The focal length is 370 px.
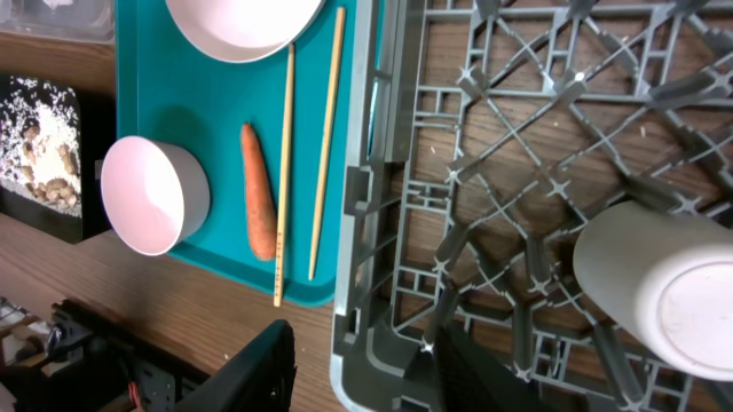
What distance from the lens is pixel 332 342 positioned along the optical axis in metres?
0.241

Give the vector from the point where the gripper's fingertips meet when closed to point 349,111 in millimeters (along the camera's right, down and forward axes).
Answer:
(-7, -87, 114)

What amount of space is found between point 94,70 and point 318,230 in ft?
1.127

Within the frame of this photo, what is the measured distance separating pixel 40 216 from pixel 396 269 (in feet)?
1.705

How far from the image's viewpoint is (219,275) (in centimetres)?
41.2

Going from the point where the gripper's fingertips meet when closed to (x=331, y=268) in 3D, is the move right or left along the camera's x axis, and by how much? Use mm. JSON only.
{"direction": "left", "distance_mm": 29}

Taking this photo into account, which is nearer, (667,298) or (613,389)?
(667,298)

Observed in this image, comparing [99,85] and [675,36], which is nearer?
[675,36]

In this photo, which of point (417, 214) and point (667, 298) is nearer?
point (667, 298)

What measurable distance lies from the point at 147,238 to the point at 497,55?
1.227ft

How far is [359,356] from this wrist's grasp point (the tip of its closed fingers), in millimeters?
185

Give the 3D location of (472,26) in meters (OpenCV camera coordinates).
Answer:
(0.075, -0.121, 0.253)

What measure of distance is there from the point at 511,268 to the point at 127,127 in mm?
420

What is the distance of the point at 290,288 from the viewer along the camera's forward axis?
360mm

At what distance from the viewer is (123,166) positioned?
386mm

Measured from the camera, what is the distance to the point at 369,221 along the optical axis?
24.9cm

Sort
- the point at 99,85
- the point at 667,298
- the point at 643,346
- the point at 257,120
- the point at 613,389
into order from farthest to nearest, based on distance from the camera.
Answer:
the point at 99,85 → the point at 257,120 → the point at 643,346 → the point at 613,389 → the point at 667,298

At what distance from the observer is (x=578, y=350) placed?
26.8 cm

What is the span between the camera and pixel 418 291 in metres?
0.302

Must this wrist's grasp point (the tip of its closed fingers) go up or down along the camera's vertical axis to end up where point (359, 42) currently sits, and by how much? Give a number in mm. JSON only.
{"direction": "up", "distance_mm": 122}

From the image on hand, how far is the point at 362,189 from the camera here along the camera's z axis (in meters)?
0.229

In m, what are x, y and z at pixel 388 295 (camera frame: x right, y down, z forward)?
(0.022, 0.077, 0.312)

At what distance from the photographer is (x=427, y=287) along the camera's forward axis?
1.001 feet

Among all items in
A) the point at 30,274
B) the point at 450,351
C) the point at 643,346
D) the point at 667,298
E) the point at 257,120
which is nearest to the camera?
the point at 450,351

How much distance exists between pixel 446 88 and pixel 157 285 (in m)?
0.409

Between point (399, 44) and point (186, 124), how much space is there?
0.853 feet

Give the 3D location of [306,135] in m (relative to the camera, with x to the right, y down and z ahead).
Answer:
(-0.051, -0.062, 0.333)
